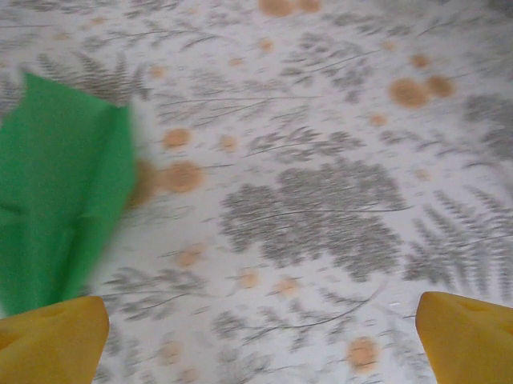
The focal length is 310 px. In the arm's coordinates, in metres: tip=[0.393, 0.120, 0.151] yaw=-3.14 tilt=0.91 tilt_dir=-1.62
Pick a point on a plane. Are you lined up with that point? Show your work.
Plane: pixel (60, 200)
Spot straight below the gripper: (249, 334)
Gap right in the image ≈ -0.135 m
Gap up in the image ≈ 0.085 m
Image right, in the arm's axes = (cos(yaw), sin(yaw)) = (cos(-3.14), sin(-3.14)) = (-1.000, -0.002)
Image up, in the arm's axes = (-sin(yaw), cos(yaw)) = (0.002, -1.000)
Move = gap right × image right + gap up × image up = -0.135 × (-1.000, -0.002) + 0.085 × (0.002, -1.000) = (0.135, -0.085) m
Target = tip + move = (0.393, 0.120) + (0.135, -0.085) = (0.528, 0.035) m
Distance to move = √(0.135² + (-0.085)²) = 0.160 m
Lined up (within 0.02 m)? 0.160 ≥ 0.02, so no
